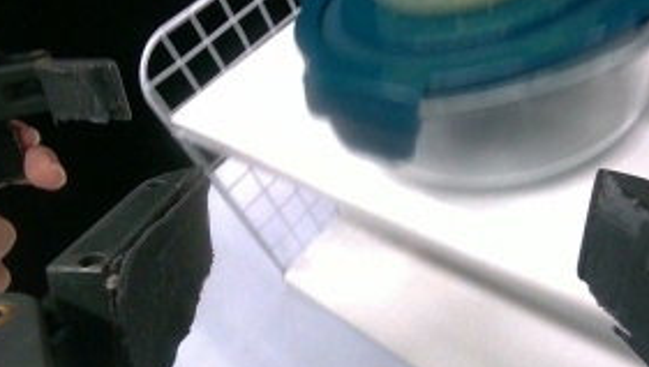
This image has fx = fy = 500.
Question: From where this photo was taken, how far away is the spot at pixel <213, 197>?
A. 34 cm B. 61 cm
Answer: B.

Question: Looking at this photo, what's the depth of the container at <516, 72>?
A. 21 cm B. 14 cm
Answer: B.

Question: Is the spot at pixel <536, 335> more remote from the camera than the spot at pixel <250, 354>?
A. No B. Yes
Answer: A.

